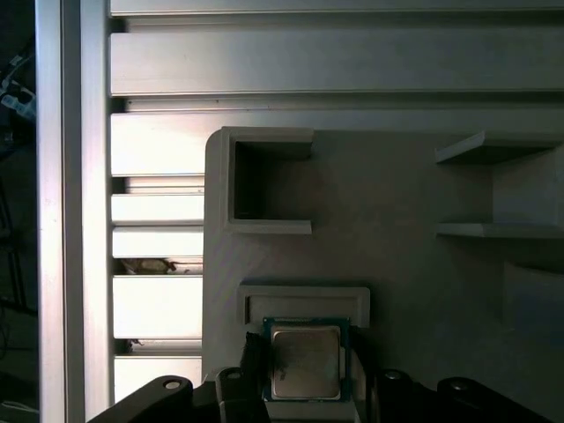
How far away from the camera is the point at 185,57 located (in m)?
0.17

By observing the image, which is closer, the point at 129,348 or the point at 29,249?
the point at 129,348

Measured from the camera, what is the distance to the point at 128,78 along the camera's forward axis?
17.0 centimetres

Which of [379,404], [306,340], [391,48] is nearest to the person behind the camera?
[379,404]

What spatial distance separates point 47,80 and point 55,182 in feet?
0.17

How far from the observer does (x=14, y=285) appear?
3.285ft

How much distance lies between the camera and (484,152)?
0.14 metres

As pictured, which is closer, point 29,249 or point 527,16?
point 527,16

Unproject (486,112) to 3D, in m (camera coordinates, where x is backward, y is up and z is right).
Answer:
(-0.168, 0.051, 0.099)

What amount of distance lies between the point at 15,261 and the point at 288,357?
1.16 m

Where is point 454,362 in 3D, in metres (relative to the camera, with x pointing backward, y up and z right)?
(-0.163, -0.069, 0.081)

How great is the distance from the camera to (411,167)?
162mm

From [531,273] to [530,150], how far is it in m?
0.05

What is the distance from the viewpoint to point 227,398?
0.313 ft

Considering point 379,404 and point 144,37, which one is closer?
point 379,404

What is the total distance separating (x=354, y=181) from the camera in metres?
0.16

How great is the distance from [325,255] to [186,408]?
0.09 m

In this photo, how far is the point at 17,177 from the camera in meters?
1.00

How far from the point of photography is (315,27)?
17.0cm

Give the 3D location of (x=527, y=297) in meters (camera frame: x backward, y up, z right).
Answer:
(-0.150, -0.035, 0.107)

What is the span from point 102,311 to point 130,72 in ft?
0.39

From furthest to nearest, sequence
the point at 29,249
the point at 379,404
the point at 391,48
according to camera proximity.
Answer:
the point at 29,249 > the point at 391,48 > the point at 379,404

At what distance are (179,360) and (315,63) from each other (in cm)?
16.1
